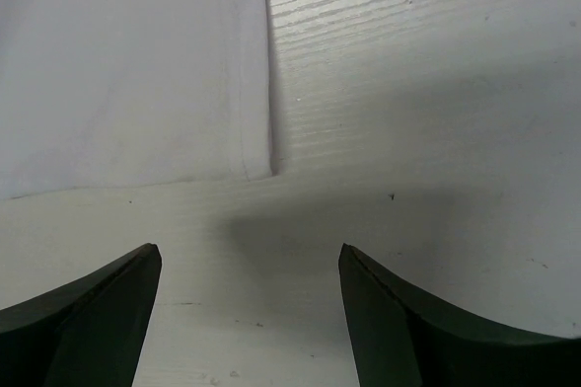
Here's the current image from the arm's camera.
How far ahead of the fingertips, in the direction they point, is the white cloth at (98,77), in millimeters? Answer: roughly 76mm
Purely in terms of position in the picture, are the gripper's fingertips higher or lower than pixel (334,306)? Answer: higher
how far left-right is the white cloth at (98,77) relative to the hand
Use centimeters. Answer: left: 7cm
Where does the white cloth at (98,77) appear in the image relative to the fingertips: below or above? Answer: above
